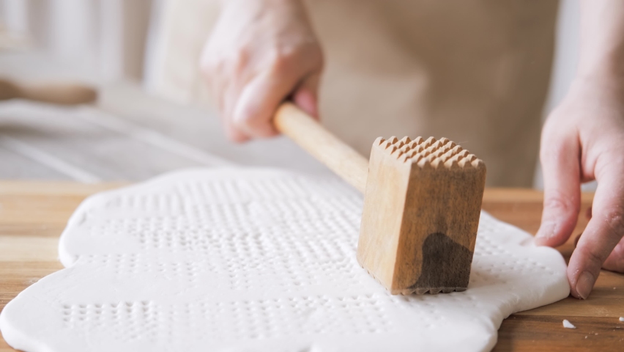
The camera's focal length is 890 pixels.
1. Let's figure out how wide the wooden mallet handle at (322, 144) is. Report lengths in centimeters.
From the image, the width of the wooden mallet handle at (322, 144) is estimated at 2 centimetres.
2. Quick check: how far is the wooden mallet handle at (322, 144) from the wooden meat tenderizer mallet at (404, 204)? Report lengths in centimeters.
In the real scene, the wooden mallet handle at (322, 144) and the wooden meat tenderizer mallet at (404, 204) are separated by 14 centimetres, point to point.
